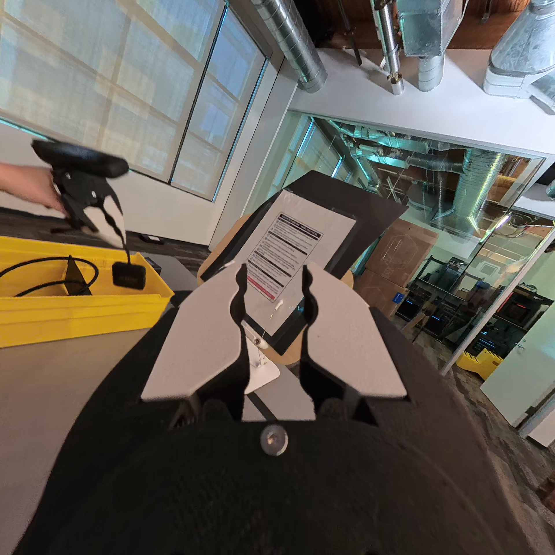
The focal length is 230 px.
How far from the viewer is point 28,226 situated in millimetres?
2056

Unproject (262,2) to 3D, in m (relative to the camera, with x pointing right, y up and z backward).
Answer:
(-0.139, 2.517, -2.129)

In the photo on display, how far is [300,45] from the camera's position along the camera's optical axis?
252.7 centimetres

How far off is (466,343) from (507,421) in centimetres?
107.8

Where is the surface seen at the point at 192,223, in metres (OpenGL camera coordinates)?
(-1.284, 0.825, -3.524)

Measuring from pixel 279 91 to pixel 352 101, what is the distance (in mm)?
1102

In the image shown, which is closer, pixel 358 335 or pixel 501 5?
pixel 358 335

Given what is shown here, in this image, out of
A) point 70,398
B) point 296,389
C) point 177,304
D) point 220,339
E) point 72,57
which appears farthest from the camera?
point 72,57

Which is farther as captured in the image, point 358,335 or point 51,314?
point 51,314

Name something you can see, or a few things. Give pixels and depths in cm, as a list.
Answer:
- switch [128, 274]: 48.6 cm

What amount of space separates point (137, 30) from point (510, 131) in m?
3.473

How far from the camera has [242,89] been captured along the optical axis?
3131mm

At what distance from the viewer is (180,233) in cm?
346.0

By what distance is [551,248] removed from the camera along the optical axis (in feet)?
15.264

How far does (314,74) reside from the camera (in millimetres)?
2861

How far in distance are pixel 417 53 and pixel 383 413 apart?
2.986m

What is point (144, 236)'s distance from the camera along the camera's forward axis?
299.1 centimetres

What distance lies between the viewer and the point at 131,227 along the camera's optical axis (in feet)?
9.571
